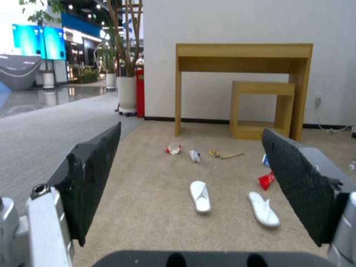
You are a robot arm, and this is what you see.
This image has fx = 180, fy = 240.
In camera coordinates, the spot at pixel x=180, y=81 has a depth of 210.2 centimeters.
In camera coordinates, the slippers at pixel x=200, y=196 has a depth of 98.1 centimeters.
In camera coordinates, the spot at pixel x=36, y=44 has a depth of 608.1 centimeters.
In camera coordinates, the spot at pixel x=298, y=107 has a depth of 182.1 centimeters.
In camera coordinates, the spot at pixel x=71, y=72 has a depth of 687.1 centimeters.
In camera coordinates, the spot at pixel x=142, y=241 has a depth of 74.5 centimeters.
